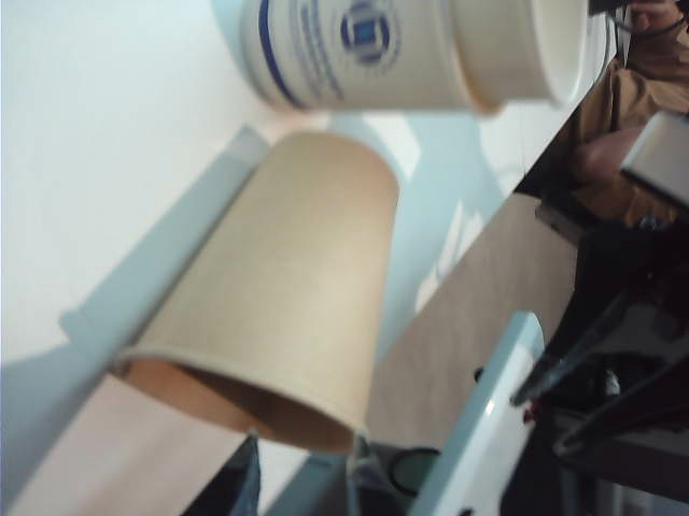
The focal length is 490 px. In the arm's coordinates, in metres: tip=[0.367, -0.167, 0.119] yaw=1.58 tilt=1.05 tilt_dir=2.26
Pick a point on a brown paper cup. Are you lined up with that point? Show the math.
Brown paper cup: pixel (259, 343)
Going straight down, the gripper lands at: (87, 393)
Gap right in the image ~ 0.013 m
Gap up in the image ~ 0.018 m
Image right, in the arm's axes = (cos(yaw), sin(yaw)) = (cos(1.58), sin(1.58)) = (-0.009, 1.000)
Image up, in the arm's axes = (-sin(yaw), cos(yaw)) = (-1.000, -0.009)
Move = gap right * image right + gap up * image up = 0.013 * (-0.009, 1.000) + 0.018 * (-1.000, -0.009) = (-0.018, 0.013) m
Goal = tip + move = (0.367, -0.167) + (-0.018, 0.013) = (0.349, -0.154) m
Length of the move = sqrt((-0.018)**2 + 0.013**2) = 0.022 m
Lined up (within 0.02 m)? 0.022 >= 0.02, so no
